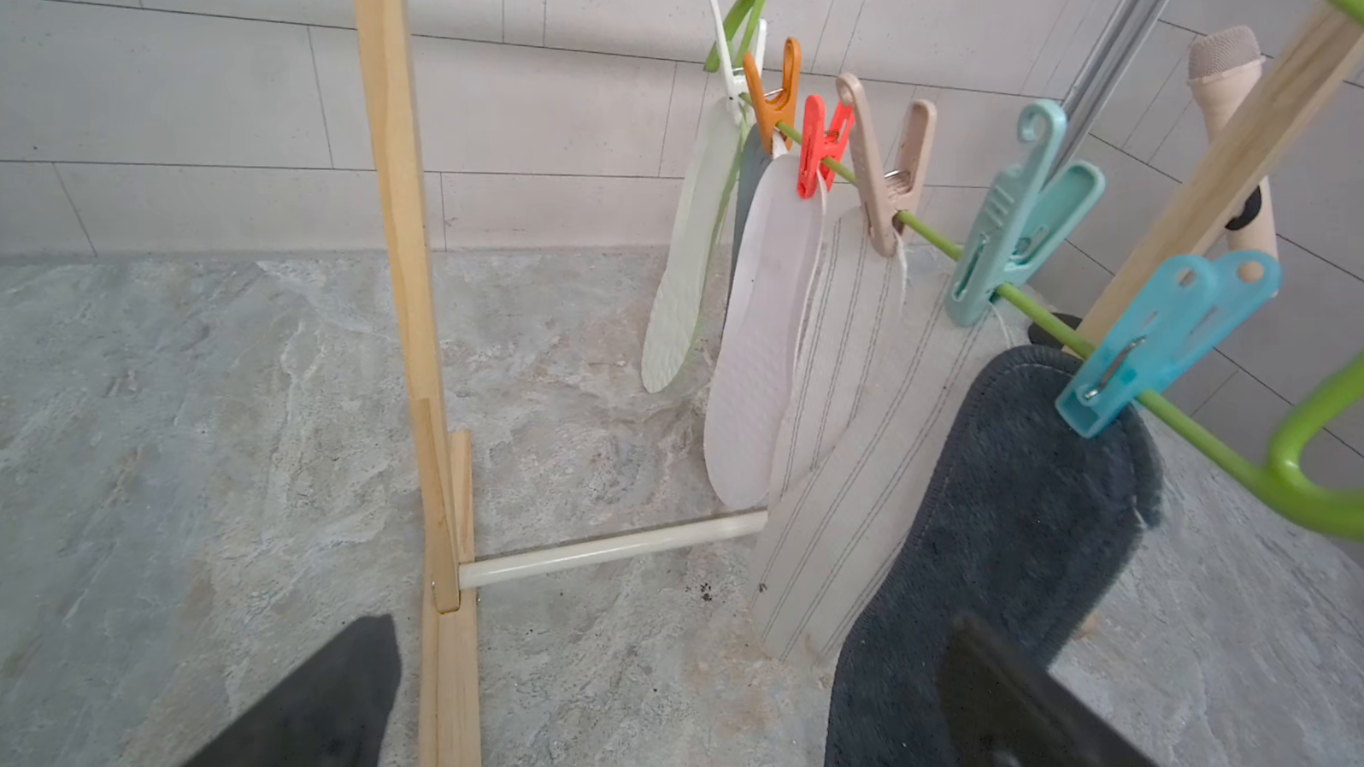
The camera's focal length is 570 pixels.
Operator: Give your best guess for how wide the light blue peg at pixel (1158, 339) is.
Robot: 23 millimetres
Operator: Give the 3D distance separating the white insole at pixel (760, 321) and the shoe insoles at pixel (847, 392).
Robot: 77 millimetres
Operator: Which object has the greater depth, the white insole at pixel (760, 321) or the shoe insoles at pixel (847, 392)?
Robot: the white insole
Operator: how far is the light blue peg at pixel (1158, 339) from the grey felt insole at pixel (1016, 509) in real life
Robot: 67 millimetres
